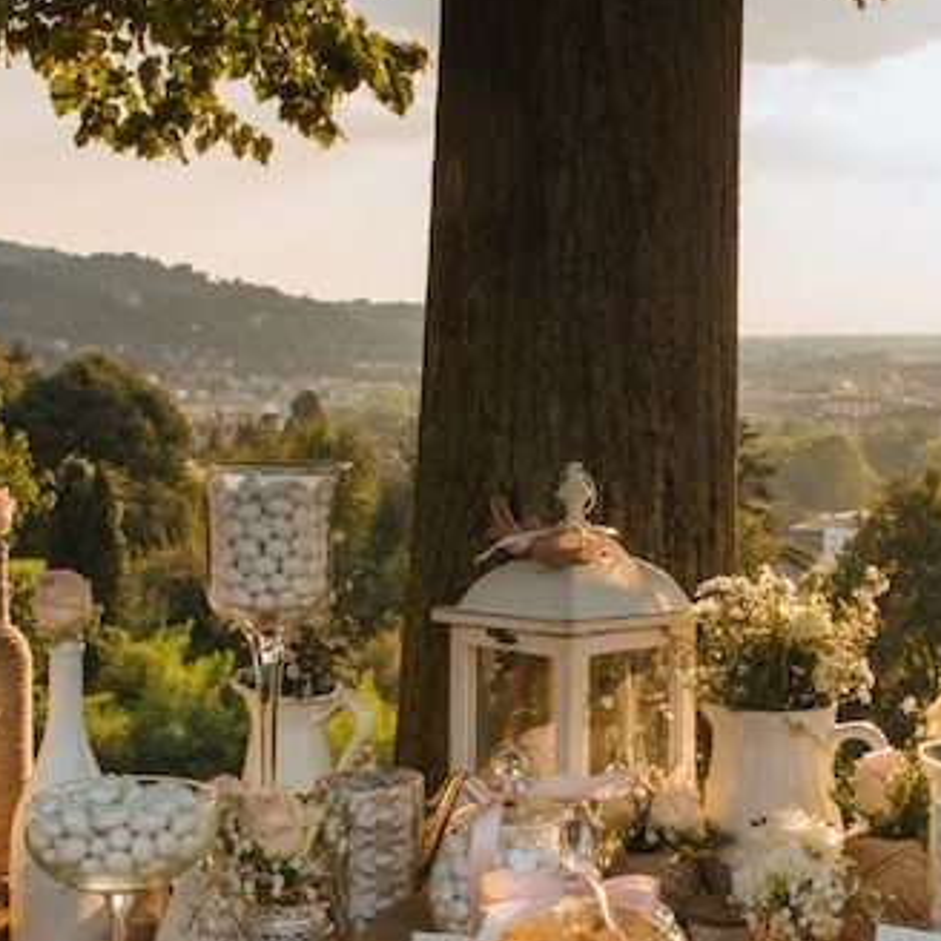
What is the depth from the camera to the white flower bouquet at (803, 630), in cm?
229.1
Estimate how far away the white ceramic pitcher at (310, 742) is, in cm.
244.3
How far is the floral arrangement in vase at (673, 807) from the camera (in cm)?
218.6
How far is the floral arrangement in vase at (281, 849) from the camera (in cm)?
201.8
